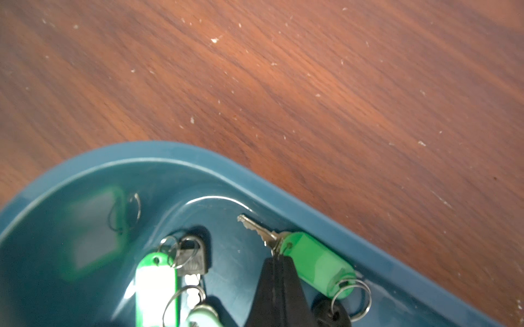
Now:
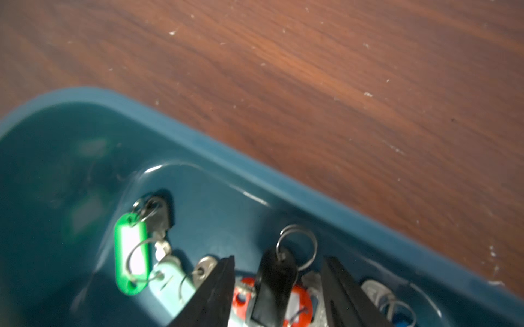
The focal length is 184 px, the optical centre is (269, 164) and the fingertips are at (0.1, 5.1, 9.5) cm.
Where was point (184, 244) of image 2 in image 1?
[221, 291]
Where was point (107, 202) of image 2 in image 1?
[131, 238]
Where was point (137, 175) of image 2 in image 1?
[170, 209]
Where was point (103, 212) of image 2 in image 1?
[122, 248]
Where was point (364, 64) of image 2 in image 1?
[420, 112]
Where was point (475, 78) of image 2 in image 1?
[515, 140]
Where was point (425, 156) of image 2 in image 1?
[469, 211]
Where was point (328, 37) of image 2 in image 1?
[386, 77]
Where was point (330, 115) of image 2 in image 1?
[384, 160]
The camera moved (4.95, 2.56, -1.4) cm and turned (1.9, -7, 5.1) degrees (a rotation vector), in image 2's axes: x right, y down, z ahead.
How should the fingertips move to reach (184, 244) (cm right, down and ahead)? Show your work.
Same point in image 1: (221, 291)
Lens distortion: small
Corrected for the turn = (221, 291) rotated by (-1.9, 7, -5.1) degrees = (255, 300)
Shift in x = 255 − 184 = 71 px
Pixels from centre = 255 − 269 = -14 px
Depth = (focal length × move right − pixels from centre × move ahead) / shift = (184 × 4.95 − (-14) × (-1.4)) / 71 = (910.8 − 19.6) / 71 = 891.2 / 71 = 12.6 cm
Right of the camera ≈ -5.8 cm
Down from the camera ≈ 5.1 cm
Offset = (right, down, depth) − fingertips = (-5.8, 5.1, 12.6) − (0.1, 5.1, 9.5) = (-5.9, 0.0, 3.1) cm
If I closed now, would that point be between the fingertips? no
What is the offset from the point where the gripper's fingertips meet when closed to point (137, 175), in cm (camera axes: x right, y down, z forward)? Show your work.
Same point in image 1: (170, 209)
Lens distortion: small
Corrected for the turn = (170, 209) rotated by (-1.9, 7, -5.1) degrees = (201, 220)
Shift in x = 201 − 137 = 64 px
Pixels from centre = 201 − 269 = -68 px
Depth = (focal length × move right − pixels from centre × move ahead) / shift = (184 × 4.95 − (-68) × (-1.4)) / 64 = (910.8 − 95.2) / 64 = 815.6 / 64 = 12.7 cm
Right of the camera = (x − centre x) × depth / focal length = (137 − 269) × 12.7 / 184 = -9.1 cm
Down from the camera = (y − centre y) × depth / focal length = (175 − 164) × 12.7 / 184 = 0.8 cm
Offset = (right, down, depth) − fingertips = (-9.1, 0.8, 12.7) − (0.1, 5.1, 9.5) = (-9.2, -4.3, 3.2) cm
If I closed now, would that point be between the fingertips? no
